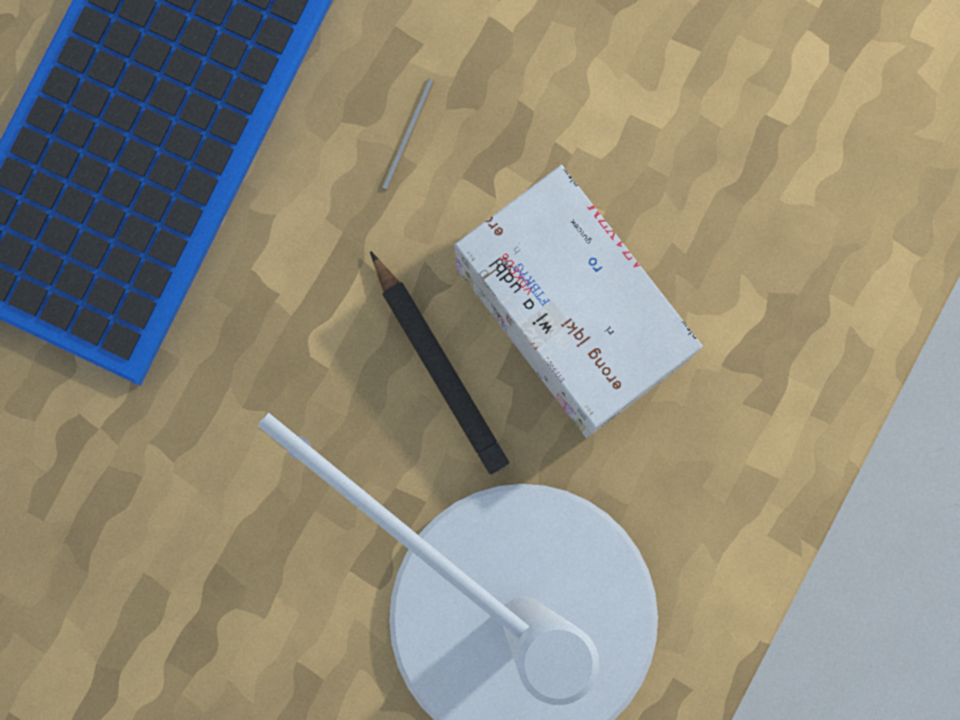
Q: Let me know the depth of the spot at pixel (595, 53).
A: 960 mm
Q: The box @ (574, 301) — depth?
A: 868 mm
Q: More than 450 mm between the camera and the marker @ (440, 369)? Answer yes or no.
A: yes
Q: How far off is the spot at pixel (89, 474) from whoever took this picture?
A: 932 mm
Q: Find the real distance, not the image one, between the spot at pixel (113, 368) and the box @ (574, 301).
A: 257 mm
